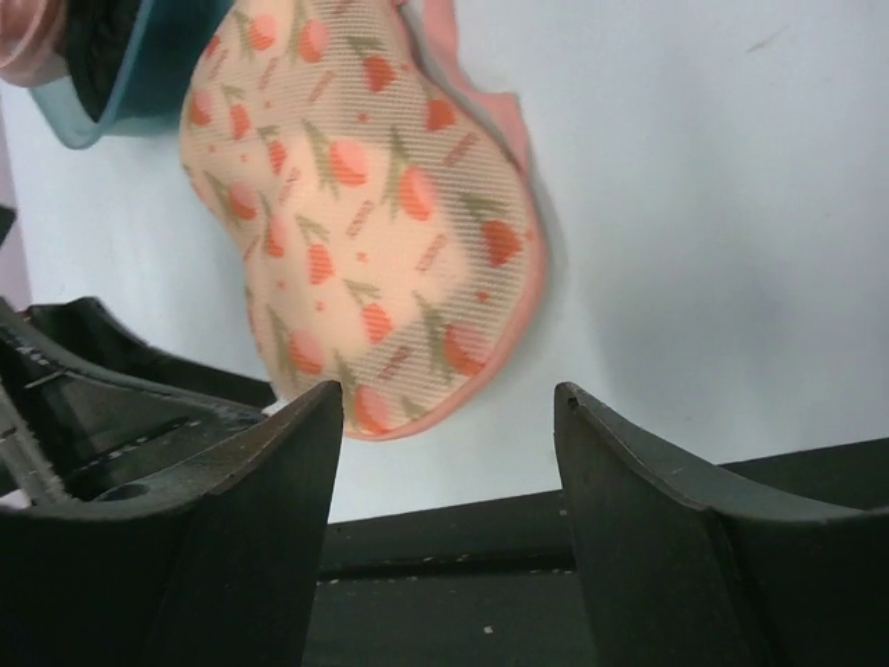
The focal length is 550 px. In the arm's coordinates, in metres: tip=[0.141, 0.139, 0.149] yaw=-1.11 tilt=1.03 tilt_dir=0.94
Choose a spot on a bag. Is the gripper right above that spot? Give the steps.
Bag: pixel (377, 236)
Spot straight below the gripper: (629, 351)
Gap right in the picture ≈ -0.118 m
Gap up in the picture ≈ 0.060 m
Picture right, in the arm's axes = (cos(yaw), sin(yaw)) = (cos(-1.11), sin(-1.11)) = (0.445, -0.896)
Picture up, in the arm's axes = (-sin(yaw), cos(yaw)) = (0.896, 0.445)
Move = gap right × picture right + gap up × picture up = -0.118 × (0.445, -0.896) + 0.060 × (0.896, 0.445) = (0.001, 0.132) m
Target = tip + move = (0.141, 0.139) + (0.001, 0.132) = (0.142, 0.271) m
Length of the move = √(0.001² + 0.132²) = 0.132 m
Lined up (within 0.02 m)? 0.132 ≥ 0.02, so no
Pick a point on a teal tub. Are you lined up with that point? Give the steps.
Teal tub: pixel (136, 97)
Spot straight below the gripper: (629, 351)
Gap right in the picture ≈ -0.345 m
Gap up in the picture ≈ 0.180 m
Picture right, in the arm's axes = (cos(yaw), sin(yaw)) = (cos(-1.11), sin(-1.11)) = (0.445, -0.896)
Picture up, in the arm's axes = (-sin(yaw), cos(yaw)) = (0.896, 0.445)
Move = gap right × picture right + gap up × picture up = -0.345 × (0.445, -0.896) + 0.180 × (0.896, 0.445) = (0.008, 0.389) m
Target = tip + move = (0.141, 0.139) + (0.008, 0.389) = (0.149, 0.528) m
Length of the move = √(0.008² + 0.389²) = 0.389 m
Lined up (within 0.02 m)? 0.389 ≥ 0.02, so no
